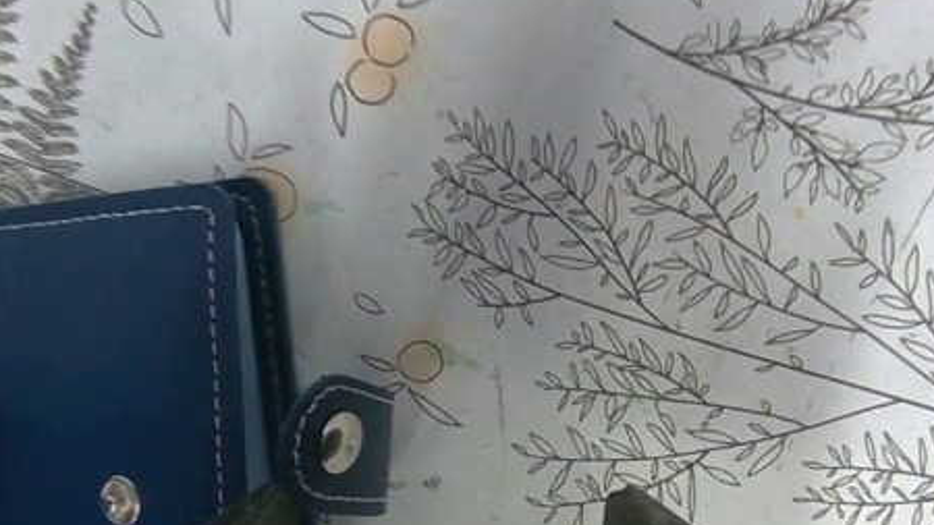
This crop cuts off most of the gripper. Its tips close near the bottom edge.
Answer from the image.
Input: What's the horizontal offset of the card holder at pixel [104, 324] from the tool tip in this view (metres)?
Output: 0.058 m left
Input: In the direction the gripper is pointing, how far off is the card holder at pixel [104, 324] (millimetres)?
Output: Approx. 25 mm
